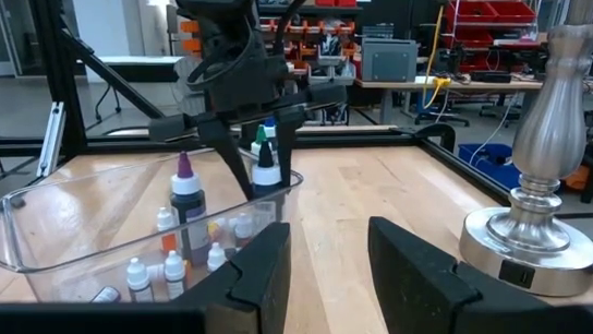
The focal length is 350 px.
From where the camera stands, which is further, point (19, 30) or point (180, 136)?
point (19, 30)

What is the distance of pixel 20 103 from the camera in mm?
3559

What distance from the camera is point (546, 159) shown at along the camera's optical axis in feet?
1.08

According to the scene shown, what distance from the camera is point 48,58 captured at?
630mm

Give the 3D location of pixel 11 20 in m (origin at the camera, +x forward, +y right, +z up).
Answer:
(4.172, -3.403, 1.751)

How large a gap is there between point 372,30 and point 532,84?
1.48 meters

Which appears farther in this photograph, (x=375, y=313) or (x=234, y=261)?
(x=375, y=313)

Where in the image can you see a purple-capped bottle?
(184, 194)

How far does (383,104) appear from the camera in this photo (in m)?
2.44

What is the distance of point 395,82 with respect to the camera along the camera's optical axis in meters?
2.23

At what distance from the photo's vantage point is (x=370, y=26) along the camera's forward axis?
3450mm

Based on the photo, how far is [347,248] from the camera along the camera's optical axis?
41.2cm

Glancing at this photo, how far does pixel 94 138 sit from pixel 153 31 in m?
4.14

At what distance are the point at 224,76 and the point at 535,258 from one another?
1.140 feet

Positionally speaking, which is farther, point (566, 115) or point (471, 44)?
point (471, 44)

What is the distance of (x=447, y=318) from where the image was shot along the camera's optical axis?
62 mm

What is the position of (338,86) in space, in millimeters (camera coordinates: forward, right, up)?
(324, 38, 73)

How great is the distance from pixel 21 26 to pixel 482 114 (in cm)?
558.9
